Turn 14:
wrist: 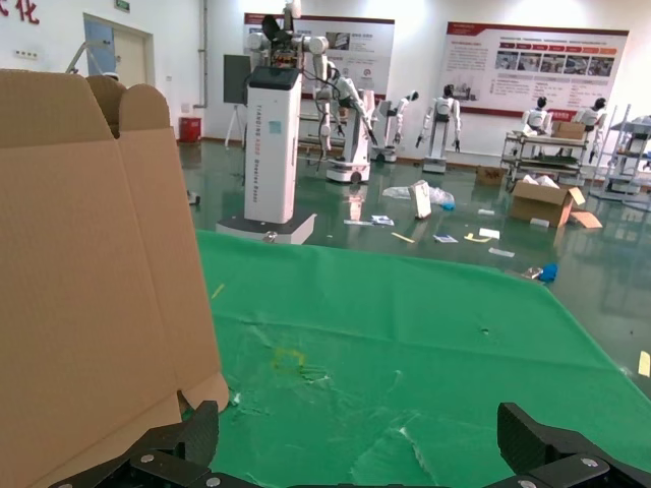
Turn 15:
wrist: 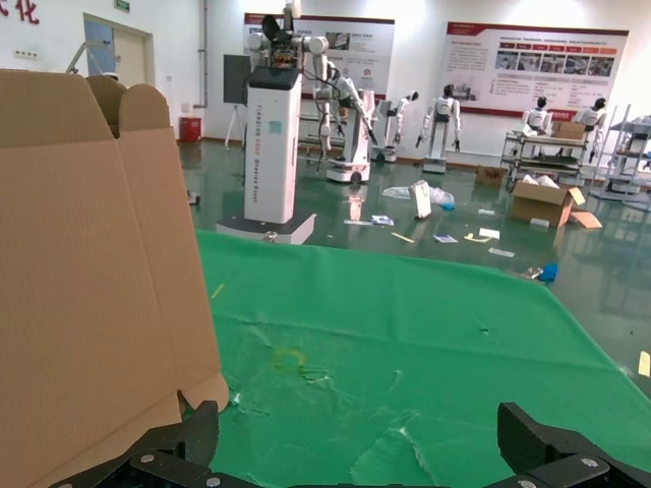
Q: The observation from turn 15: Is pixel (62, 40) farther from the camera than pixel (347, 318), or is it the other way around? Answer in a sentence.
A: Out of pixel (62, 40) and pixel (347, 318), the one further from the camera is pixel (62, 40).
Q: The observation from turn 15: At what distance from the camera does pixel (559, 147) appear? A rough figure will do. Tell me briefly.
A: The camera sees pixel (559, 147) at a depth of 5.3 m.
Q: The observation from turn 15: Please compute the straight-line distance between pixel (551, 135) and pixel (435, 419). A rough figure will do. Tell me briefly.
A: As the crow flies, pixel (551, 135) to pixel (435, 419) is 6.0 m.
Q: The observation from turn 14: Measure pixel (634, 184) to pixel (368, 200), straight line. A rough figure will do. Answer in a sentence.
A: The real-world distance between pixel (634, 184) and pixel (368, 200) is approximately 3.6 m.
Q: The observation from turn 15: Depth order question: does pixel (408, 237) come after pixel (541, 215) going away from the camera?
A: No.
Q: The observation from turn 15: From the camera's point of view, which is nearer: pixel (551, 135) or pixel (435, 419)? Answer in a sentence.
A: When pixel (551, 135) and pixel (435, 419) are compared by distance to the camera, the closer is pixel (435, 419).
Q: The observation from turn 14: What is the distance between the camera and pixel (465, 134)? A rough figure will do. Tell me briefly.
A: From the lens, pixel (465, 134) is about 6.1 m away.
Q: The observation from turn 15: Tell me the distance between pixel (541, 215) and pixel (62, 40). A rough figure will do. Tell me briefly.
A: The Euclidean distance from pixel (541, 215) to pixel (62, 40) measures 5.6 m.
